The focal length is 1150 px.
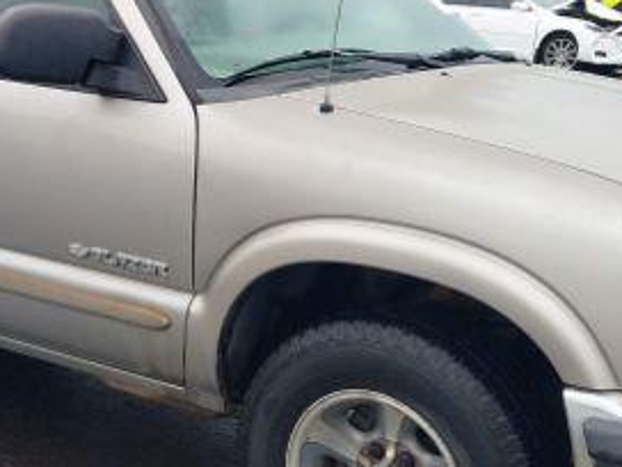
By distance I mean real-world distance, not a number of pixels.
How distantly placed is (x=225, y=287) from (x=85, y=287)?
48cm

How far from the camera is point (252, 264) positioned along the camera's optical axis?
111 inches

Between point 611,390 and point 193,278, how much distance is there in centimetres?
109

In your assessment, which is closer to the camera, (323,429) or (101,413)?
(323,429)

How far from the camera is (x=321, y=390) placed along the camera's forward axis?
2779 millimetres

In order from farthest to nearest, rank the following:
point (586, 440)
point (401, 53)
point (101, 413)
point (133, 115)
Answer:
point (101, 413) → point (401, 53) → point (133, 115) → point (586, 440)

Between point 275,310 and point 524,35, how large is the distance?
53.5 feet

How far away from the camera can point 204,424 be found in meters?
4.15

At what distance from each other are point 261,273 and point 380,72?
2.81ft

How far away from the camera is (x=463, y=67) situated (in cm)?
362

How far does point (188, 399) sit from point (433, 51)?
54.2 inches

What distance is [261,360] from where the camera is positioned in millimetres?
3123

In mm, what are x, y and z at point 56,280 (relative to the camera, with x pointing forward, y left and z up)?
(3190, 719, -132)

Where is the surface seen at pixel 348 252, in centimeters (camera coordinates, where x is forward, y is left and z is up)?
(268, -9, -5)

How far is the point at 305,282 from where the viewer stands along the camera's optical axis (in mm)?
2954

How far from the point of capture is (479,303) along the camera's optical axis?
273 centimetres

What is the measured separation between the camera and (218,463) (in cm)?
383

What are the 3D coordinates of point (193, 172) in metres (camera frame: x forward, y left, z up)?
(2.90, 0.30, 0.15)

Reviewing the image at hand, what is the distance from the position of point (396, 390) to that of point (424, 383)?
8 cm

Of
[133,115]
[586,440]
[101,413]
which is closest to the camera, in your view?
[586,440]

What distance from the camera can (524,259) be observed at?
2.49 meters

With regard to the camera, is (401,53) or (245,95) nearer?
(245,95)
